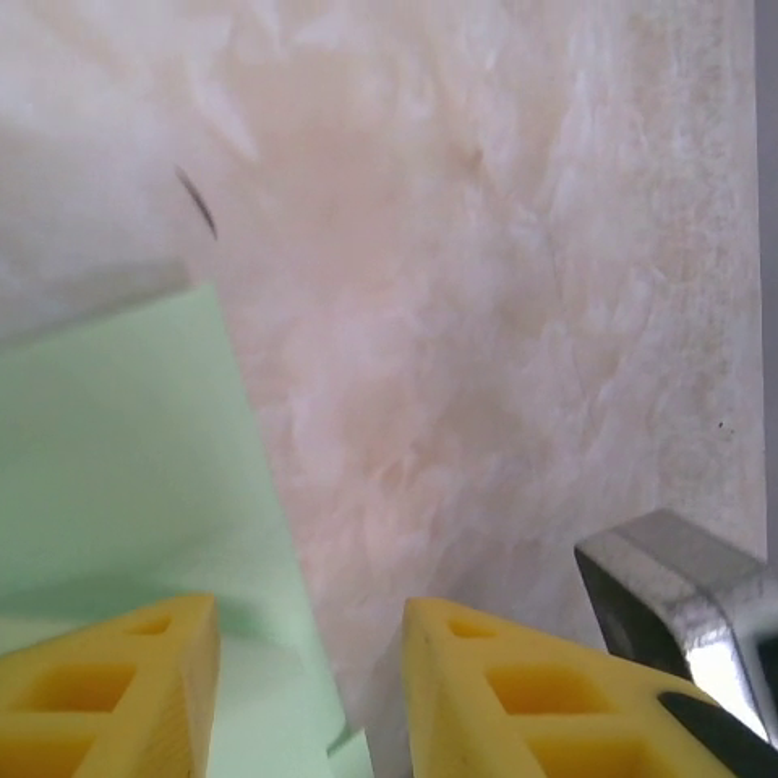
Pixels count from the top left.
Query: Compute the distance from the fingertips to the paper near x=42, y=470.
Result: Around 45 mm to the paper near x=42, y=470.
